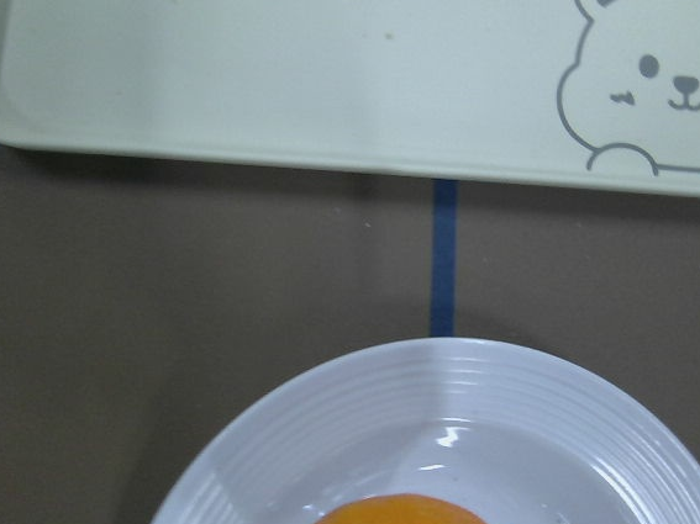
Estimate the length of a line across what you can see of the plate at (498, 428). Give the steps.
True span ≈ 17.6 cm
Edge pixels: (195, 459), (693, 459)
Span in pixels = 693 - 195 = 498 px
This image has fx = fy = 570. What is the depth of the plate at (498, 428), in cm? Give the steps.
Distance from the camera = focal length * true span / span in pixels = 570 * 17.6 / 498 = 20.1 cm
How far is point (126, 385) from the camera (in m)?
0.23
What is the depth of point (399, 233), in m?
0.24
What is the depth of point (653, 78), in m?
0.25
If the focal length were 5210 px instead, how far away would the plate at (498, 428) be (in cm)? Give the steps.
Distance from the camera = focal length * true span / span in pixels = 5210 * 17.6 / 498 = 184.1 cm
